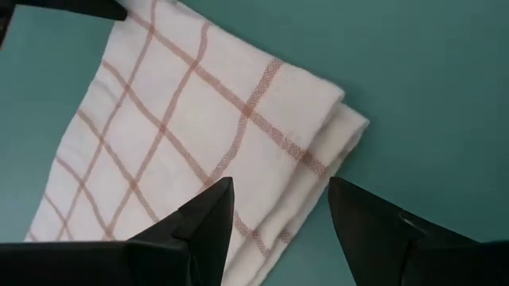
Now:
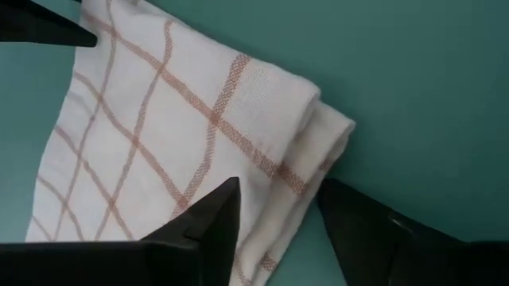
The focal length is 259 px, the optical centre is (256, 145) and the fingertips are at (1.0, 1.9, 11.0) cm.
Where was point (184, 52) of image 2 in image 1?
[220, 52]
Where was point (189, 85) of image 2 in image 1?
[223, 81]
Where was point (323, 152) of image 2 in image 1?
[341, 143]
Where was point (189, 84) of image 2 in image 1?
[223, 80]
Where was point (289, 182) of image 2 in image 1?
[311, 166]
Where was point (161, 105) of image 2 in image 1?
[194, 96]
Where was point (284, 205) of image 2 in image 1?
[304, 185]
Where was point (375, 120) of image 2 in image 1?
[385, 119]
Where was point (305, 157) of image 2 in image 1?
[325, 147]
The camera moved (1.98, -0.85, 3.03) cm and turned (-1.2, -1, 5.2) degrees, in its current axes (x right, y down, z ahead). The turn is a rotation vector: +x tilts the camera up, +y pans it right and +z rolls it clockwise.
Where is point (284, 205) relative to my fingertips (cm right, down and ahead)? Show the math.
Match in image 1: (304, 185)
Lens distortion: small
Without the rotation = (304, 185) rotated by (1.2, 1, -5.2) degrees = (312, 175)
Parallax in y = 175 - 205 = -30 px
Pixels from centre = 175 - 145 = 30 px
Depth = (focal length × move down - pixels from centre × move ahead) / parallax = (259 × (-0.85) - 30 × 3.03) / (-30) = (-220.15 - 90.9) / (-30) = -311.05 / (-30) = 10.4 cm
Right of the camera = (x - centre x) × depth / focal length = (284 - 256) × 10.4 / 259 = 1.1 cm
Down from the camera = (y - centre y) × depth / focal length = (205 - 145) × 10.4 / 259 = 2.4 cm
Offset = (right, down, depth) - fingertips = (1.1, 2.4, 10.4) - (1.0, 1.9, 11.0) = (0.1, 0.5, -0.6) cm
Between the fingers? yes
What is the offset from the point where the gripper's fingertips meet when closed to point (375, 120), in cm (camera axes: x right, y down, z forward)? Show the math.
Match in image 1: (385, 119)
Lens distortion: small, but the parallax is too slight for a reliable depth
Depth ≈ 9.7 cm
Right of the camera = (x - centre x) × depth / focal length = (375 - 256) × 9.7 / 259 = 4.5 cm
Down from the camera = (y - centre y) × depth / focal length = (120 - 145) × 9.7 / 259 = -0.9 cm
Offset = (right, down, depth) - fingertips = (4.5, -0.9, 9.7) - (1.0, 1.9, 11.0) = (3.5, -2.8, -1.3) cm
Between the fingers? no
